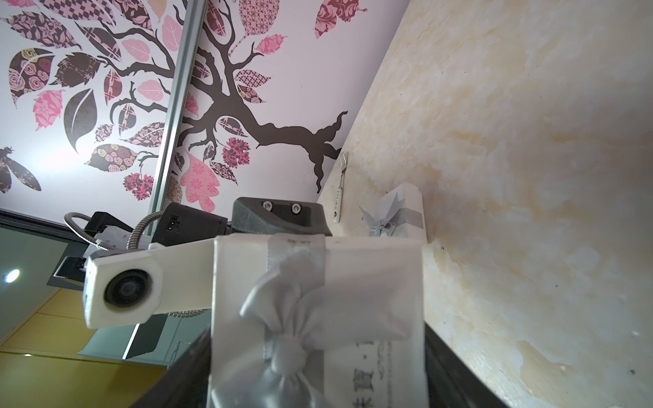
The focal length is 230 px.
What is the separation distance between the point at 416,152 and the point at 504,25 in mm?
166

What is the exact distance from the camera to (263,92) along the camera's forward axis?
620mm

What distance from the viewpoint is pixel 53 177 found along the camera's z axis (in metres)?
0.603

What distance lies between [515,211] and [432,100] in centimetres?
21.0

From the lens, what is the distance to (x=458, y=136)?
286 millimetres

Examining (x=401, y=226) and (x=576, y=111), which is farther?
(x=401, y=226)

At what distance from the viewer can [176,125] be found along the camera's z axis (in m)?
0.584

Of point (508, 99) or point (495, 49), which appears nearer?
point (508, 99)

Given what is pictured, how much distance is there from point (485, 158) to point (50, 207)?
997 millimetres

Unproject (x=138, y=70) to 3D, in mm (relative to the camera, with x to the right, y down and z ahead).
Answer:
(-432, -281, 549)

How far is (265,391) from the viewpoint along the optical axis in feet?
0.232

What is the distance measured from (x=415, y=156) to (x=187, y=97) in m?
0.572

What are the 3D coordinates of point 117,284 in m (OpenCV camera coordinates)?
(-0.111, 0.046, 0.127)

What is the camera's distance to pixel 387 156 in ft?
1.376

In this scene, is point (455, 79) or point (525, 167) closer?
point (525, 167)

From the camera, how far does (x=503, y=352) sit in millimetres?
181

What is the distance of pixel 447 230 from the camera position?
0.260 meters
